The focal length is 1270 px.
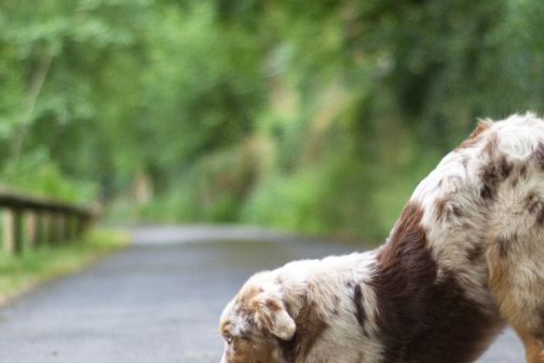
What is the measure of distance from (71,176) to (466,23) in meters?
20.6

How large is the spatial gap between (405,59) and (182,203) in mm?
38578

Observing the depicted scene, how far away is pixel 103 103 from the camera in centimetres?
3741

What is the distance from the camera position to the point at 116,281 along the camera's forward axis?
14.0 m

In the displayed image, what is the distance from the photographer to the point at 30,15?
28.3 meters

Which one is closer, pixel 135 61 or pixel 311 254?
pixel 311 254

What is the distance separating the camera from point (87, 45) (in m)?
29.5

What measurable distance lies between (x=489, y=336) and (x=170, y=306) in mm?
6236

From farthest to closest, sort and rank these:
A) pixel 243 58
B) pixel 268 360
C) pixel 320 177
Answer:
pixel 243 58 > pixel 320 177 > pixel 268 360

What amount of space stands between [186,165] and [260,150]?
7.65m

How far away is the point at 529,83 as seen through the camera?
57.3 ft

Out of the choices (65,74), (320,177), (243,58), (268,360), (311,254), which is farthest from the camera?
(243,58)

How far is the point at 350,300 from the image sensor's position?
15.5 feet

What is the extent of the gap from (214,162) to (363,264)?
51.3 m

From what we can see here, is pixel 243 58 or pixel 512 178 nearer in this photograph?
pixel 512 178

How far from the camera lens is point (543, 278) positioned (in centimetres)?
470

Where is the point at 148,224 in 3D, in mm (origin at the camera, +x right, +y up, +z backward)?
(-5360, -1861, -55768)

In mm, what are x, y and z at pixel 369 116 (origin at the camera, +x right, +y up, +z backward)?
(2308, 1543, -30090)

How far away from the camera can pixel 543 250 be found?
471 centimetres

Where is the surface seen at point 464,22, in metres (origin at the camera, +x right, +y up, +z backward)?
(3.18, 2.63, -20.99)

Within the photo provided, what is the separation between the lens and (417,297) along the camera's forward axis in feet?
15.4

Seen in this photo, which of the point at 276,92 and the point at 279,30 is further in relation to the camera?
the point at 276,92

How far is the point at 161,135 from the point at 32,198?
4008 cm
